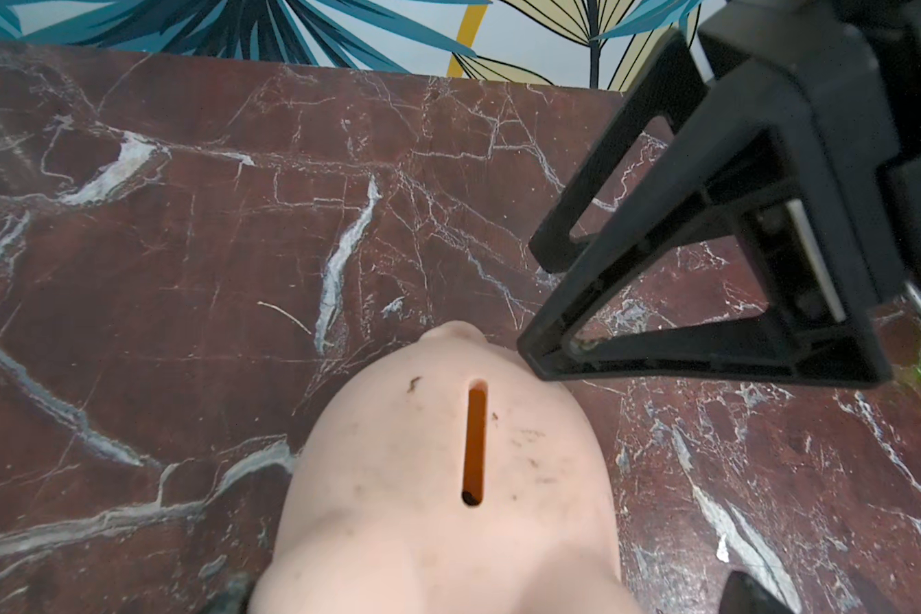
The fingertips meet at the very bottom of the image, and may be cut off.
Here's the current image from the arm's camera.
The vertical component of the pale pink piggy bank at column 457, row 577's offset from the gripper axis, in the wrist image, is 0.3 cm up.
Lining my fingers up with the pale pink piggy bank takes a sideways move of 0.7 cm left.
